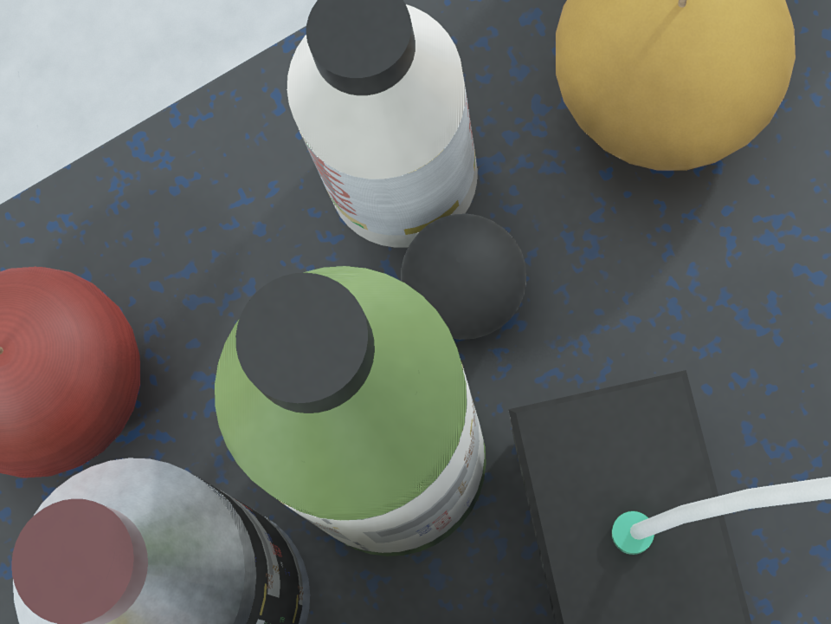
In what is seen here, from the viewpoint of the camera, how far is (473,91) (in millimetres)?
550

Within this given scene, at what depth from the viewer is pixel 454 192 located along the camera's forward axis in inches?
20.03

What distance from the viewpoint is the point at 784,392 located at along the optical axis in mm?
513

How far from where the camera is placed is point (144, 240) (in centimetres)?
54.8

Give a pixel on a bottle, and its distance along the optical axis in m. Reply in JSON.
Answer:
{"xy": [383, 116], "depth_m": 0.440}

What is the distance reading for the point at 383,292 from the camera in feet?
1.253

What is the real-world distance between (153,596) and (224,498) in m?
0.049

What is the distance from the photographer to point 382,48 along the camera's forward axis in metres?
0.421

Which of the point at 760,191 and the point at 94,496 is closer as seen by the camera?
the point at 94,496

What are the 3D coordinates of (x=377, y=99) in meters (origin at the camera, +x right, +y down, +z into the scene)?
(-0.011, -0.062, 0.435)

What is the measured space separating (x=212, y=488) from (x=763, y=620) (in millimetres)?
196

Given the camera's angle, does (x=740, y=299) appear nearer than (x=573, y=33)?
No

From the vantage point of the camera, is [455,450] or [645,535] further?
[645,535]

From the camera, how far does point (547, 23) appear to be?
0.554 metres

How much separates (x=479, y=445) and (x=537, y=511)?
3.3 centimetres

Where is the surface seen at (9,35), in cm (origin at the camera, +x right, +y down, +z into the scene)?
(-38.6, -26.2, 142.5)

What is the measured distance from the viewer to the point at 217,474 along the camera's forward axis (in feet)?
1.720

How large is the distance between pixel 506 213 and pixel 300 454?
194 millimetres
